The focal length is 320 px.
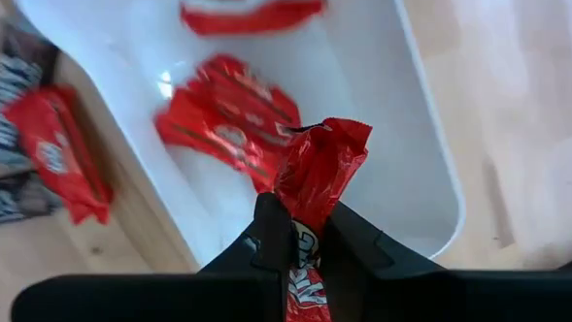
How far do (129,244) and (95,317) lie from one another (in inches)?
7.94

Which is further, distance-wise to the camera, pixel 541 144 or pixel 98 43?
pixel 541 144

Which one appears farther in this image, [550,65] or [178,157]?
[550,65]

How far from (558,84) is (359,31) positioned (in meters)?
0.174

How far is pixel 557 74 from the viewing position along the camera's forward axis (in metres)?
0.248

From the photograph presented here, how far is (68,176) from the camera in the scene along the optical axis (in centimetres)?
17.4

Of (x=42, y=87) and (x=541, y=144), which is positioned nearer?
(x=42, y=87)

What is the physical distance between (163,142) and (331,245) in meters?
0.143

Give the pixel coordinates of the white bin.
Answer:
(425,168)

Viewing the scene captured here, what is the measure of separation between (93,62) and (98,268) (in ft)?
0.478

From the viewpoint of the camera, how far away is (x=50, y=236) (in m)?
0.203

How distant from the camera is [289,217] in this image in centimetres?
8.6

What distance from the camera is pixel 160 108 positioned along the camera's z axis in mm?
194

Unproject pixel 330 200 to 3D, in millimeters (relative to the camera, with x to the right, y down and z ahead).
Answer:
(12, 11, 86)

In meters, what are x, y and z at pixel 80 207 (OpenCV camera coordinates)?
(-0.120, 0.027, 0.181)

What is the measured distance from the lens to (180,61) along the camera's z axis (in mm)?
190

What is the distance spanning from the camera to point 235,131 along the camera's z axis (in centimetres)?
19.0

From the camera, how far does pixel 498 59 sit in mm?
236
